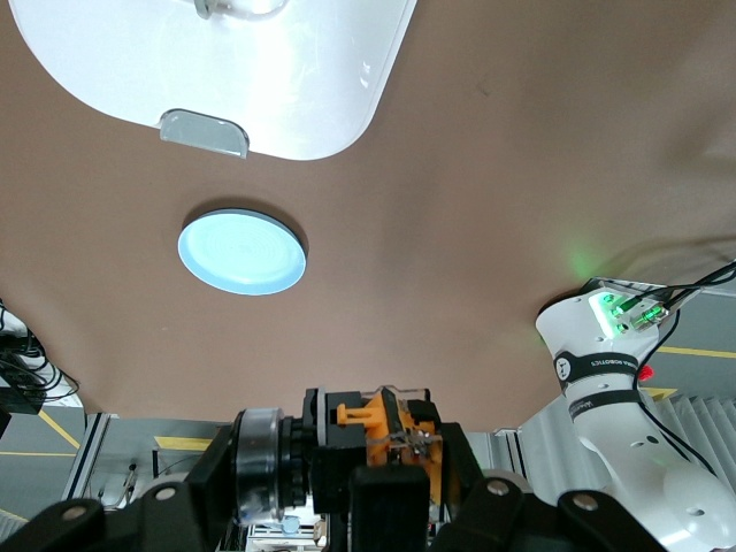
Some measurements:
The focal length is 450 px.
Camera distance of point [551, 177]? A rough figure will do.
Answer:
572 mm
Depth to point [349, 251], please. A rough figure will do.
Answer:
681 mm
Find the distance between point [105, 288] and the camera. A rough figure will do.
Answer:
744 mm
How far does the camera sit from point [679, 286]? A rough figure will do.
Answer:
714 mm
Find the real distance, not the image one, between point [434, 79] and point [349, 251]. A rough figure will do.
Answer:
290 mm
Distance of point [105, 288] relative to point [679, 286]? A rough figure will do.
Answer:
947 mm
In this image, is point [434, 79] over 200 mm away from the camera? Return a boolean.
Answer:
true
